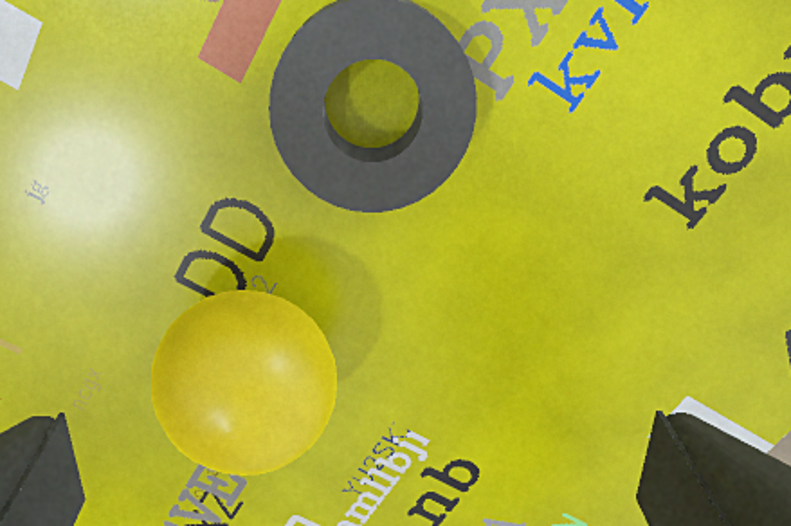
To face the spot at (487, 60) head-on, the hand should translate 4.3 centimetres to the right and 2.4 centimetres up.
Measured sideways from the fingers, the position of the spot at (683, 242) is 12.2 centimetres to the right.
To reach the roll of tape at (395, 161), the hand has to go right.
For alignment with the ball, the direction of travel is left.
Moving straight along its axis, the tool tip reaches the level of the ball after 12.0 centimetres.
